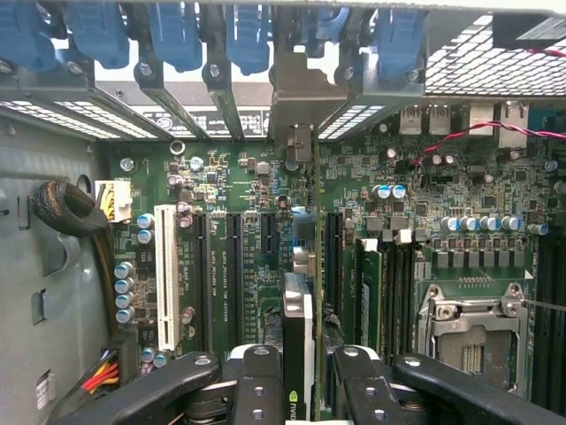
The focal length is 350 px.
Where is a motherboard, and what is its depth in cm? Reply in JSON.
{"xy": [429, 241], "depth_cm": 22.5}
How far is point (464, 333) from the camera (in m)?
0.228
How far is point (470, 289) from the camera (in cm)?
22.8
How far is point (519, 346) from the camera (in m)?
0.232
